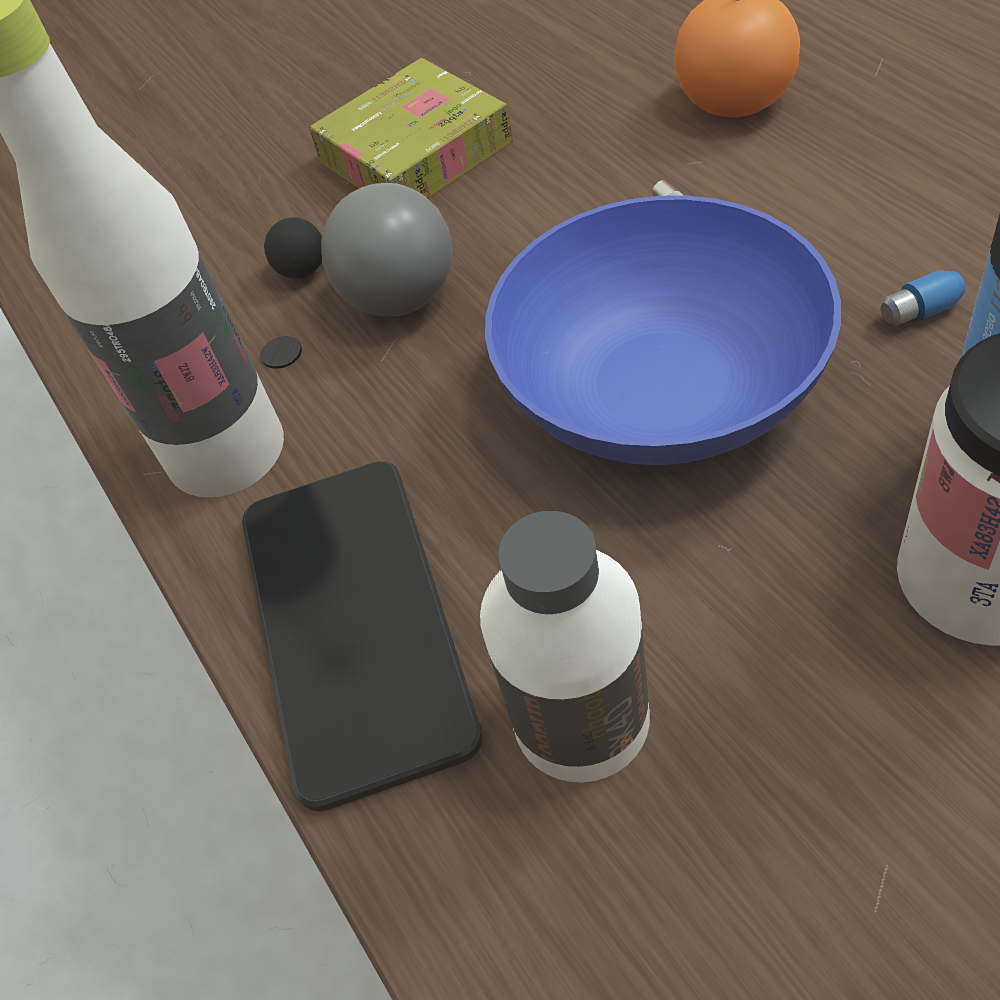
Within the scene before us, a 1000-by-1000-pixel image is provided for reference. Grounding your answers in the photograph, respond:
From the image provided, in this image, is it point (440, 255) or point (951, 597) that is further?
point (440, 255)

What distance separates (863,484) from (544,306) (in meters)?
0.172

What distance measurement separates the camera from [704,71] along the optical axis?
0.603 meters

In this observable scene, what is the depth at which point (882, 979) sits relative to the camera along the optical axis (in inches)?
14.15

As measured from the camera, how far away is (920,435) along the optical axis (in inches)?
19.14

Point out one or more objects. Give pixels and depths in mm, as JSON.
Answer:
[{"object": "bottle", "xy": [130, 276], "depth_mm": 420}, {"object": "ball", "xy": [386, 249], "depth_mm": 531}]

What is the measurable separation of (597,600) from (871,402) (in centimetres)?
22.2

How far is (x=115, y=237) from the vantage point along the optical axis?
0.411m

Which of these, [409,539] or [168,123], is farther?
[168,123]

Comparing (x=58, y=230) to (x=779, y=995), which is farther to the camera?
(x=58, y=230)

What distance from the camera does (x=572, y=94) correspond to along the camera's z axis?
67.8cm

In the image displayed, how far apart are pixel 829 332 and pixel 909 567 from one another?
0.111m

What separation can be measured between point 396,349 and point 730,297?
6.69 inches

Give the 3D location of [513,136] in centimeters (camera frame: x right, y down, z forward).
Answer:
(0.8, -21.8, 66.1)

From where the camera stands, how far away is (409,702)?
43.6 cm

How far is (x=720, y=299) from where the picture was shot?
537 millimetres

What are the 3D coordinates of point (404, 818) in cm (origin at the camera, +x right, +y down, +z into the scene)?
(-3.6, 12.1, 41.6)

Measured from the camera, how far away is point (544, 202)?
2.034 feet
